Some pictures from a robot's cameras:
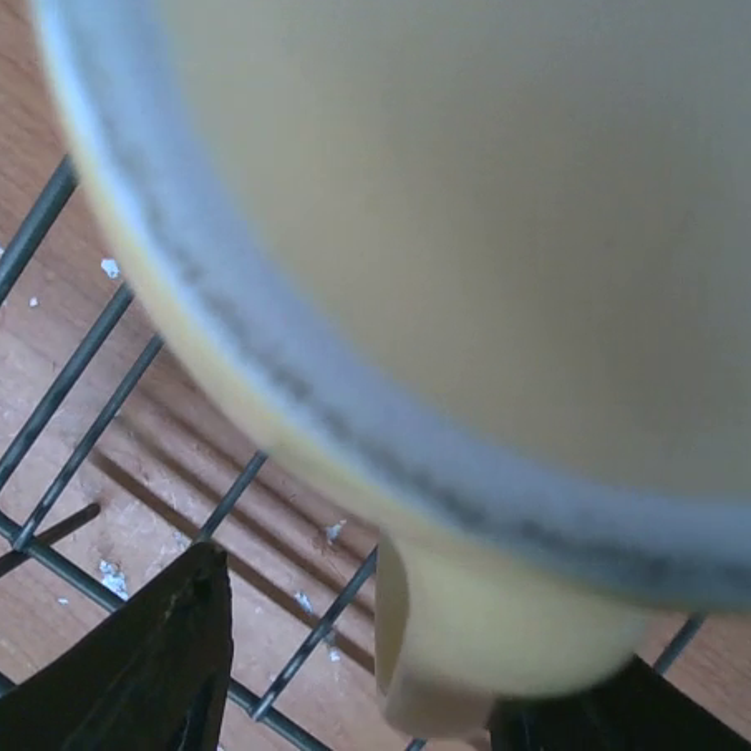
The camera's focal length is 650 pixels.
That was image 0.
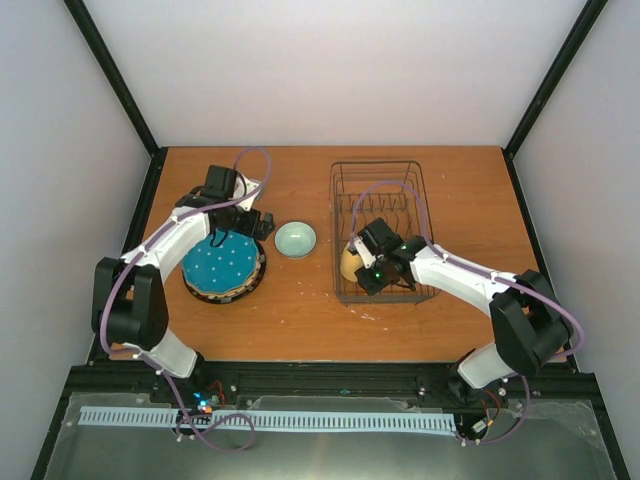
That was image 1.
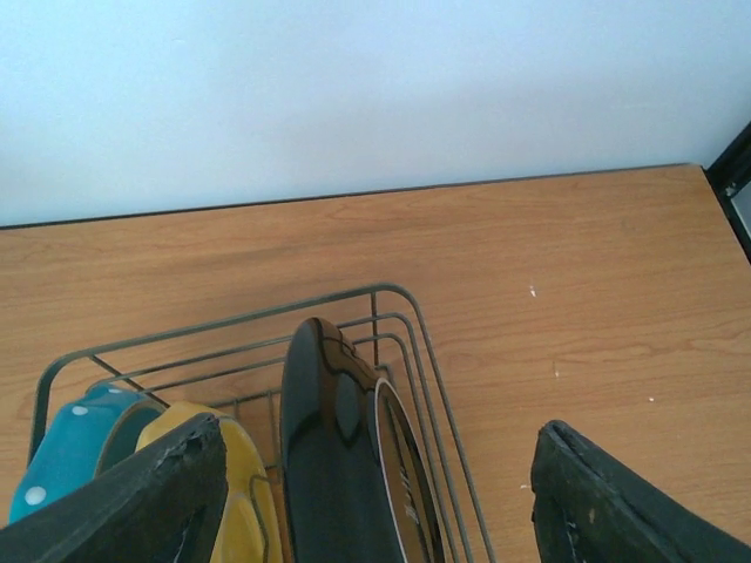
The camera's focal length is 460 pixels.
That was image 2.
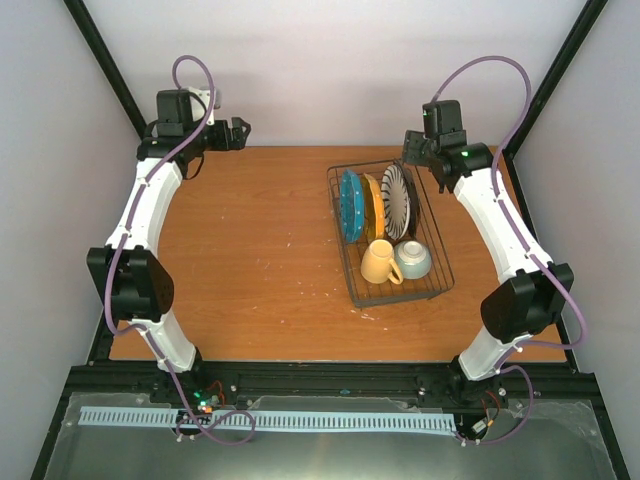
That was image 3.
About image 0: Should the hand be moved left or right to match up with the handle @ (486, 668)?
right
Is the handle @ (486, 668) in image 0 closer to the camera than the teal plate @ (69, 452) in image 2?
Yes.
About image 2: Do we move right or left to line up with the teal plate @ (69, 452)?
left
